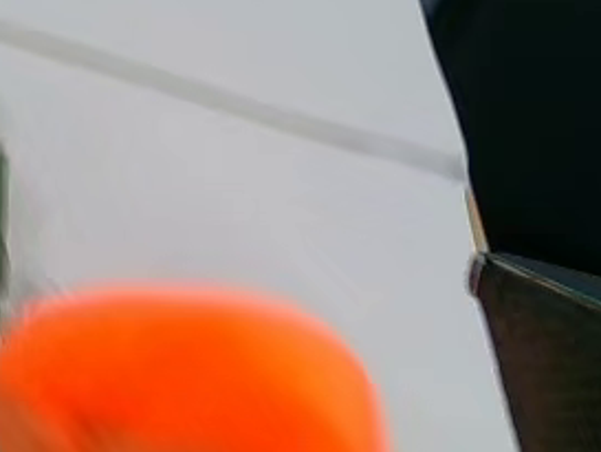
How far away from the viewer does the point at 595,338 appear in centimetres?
8.3

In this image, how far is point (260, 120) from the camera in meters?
0.308

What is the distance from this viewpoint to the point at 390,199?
0.996 ft

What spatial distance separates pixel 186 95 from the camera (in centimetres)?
30.0

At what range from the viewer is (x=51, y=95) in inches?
10.64

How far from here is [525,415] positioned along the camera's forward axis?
0.322 ft

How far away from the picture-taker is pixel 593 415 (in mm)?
83
